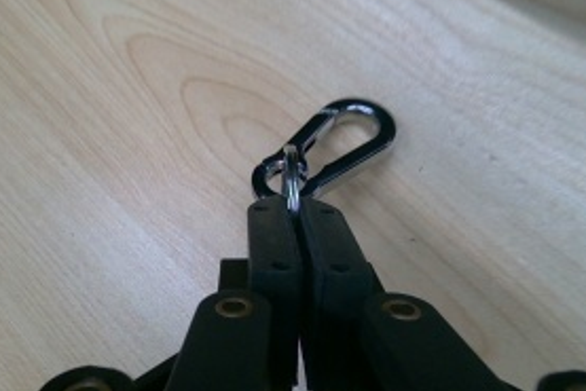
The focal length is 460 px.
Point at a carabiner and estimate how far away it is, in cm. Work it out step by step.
Pixel: (348, 108)
Edge pixels: (256, 197), (382, 108)
Size in the image = √((382 - 256)² + (197 - 108)²) = 154 px
Physical size ≈ 4.6 cm
Depth = focal length × physical size / size in the image = 460 × 4.6 / 154 = 13.7 cm
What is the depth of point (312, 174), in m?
0.140
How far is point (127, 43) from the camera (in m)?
0.167
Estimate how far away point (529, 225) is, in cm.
12.3
